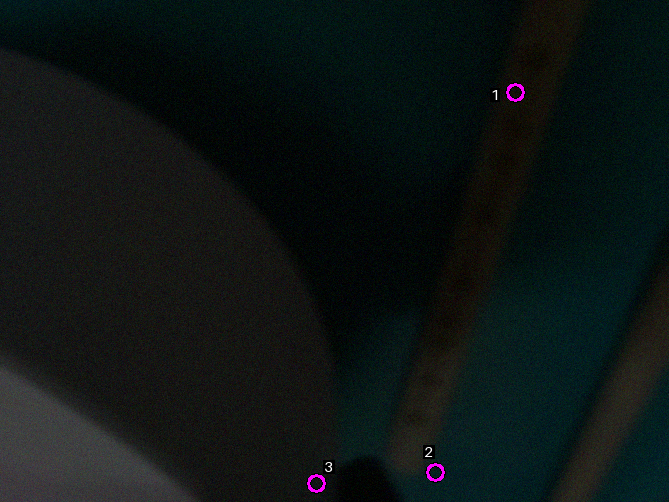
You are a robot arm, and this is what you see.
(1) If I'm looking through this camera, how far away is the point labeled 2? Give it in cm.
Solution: Estimated at 13.2 cm.
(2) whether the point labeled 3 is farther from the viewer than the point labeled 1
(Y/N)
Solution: N
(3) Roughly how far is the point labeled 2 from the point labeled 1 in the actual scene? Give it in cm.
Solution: Somewhere around 7.3 cm.
